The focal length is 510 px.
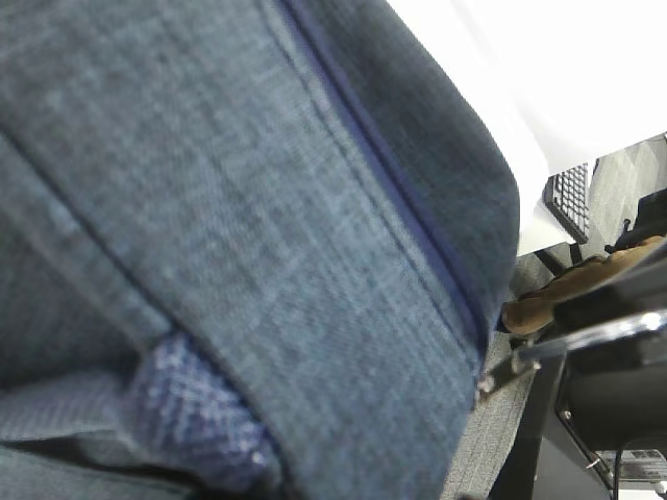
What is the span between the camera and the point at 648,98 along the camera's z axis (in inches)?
24.09

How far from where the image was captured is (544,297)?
131.1 centimetres

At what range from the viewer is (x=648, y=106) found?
0.617m

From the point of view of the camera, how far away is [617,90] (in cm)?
62.1

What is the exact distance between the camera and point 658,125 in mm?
623

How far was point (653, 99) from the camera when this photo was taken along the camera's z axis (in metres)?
0.610
